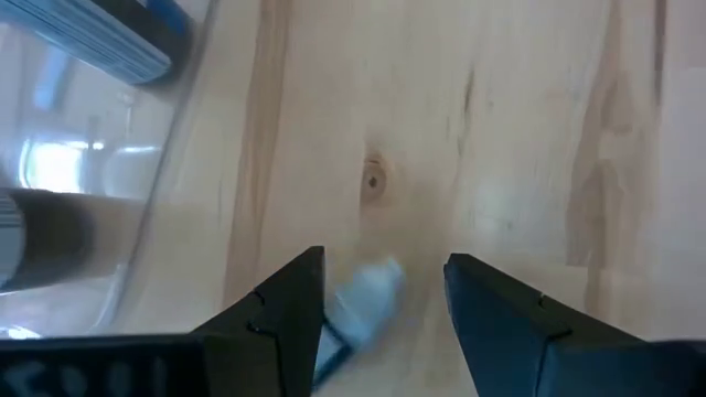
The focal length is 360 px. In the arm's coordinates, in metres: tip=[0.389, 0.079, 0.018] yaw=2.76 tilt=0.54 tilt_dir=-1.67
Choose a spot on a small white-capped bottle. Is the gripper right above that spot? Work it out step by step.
Small white-capped bottle: pixel (362, 303)
Where the gripper would land: (390, 264)
Gap right in the picture ≈ -0.009 m
Gap up in the picture ≈ -0.013 m
Picture right, in the arm's axes = (cos(yaw), sin(yaw)) = (cos(2.76), sin(2.76)) = (-0.928, 0.372)
Picture up, in the arm's axes = (-sin(yaw), cos(yaw)) = (-0.372, -0.928)
Move = gap right × picture right + gap up × picture up = -0.009 × (-0.928, 0.372) + (-0.013) × (-0.372, -0.928) = (0.013, 0.009) m
Goal = tip + move = (0.389, 0.079) + (0.013, 0.009) = (0.402, 0.088) m
Length of the move = √(0.013² + 0.009²) = 0.016 m
Lined up (within 0.02 m)? 0.016 < 0.02, so yes
